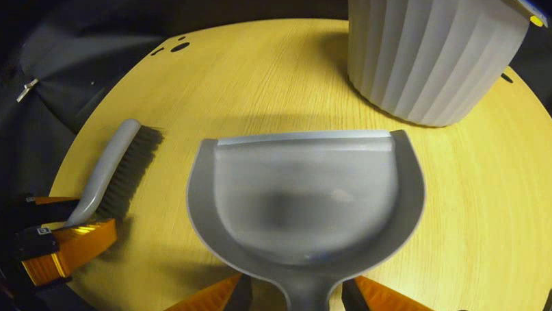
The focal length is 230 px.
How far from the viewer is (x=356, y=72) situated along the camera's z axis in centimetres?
22.6

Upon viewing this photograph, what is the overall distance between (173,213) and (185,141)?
10.7 cm

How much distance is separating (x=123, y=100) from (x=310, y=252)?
49.1cm

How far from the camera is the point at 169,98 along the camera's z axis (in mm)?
334

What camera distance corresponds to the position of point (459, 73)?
0.121 metres

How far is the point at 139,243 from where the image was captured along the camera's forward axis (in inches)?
7.86

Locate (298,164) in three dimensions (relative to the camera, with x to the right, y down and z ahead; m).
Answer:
(0.019, 0.009, 0.179)

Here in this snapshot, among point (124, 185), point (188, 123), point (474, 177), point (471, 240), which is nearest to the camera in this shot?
point (471, 240)

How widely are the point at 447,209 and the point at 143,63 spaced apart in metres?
0.730

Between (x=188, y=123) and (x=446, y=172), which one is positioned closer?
(x=446, y=172)

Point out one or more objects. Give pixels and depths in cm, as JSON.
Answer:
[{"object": "dustpan", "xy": [304, 200], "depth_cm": 16.5}]

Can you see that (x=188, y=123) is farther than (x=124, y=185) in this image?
Yes

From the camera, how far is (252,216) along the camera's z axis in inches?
6.53

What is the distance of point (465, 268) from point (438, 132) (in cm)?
18.2

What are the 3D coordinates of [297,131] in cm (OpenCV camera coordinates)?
(2.4, -3.2, 24.7)

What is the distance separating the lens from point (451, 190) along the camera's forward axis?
0.563 feet

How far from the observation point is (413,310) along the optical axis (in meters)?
0.062

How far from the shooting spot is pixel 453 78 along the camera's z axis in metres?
0.129
